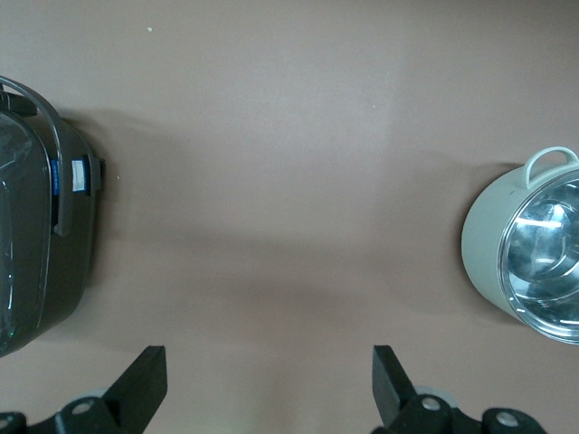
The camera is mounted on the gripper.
**Question:** Forward gap along the tool axis between gripper tips and the large black cooker seen at (33, 217)? I need it in cm.
**Answer:** approximately 27.3 cm

**Question:** In which direction and by how much should the end effector translate sideways to align with the large black cooker seen at (33, 217)? I need it in cm.
**Answer:** left: 31.3 cm

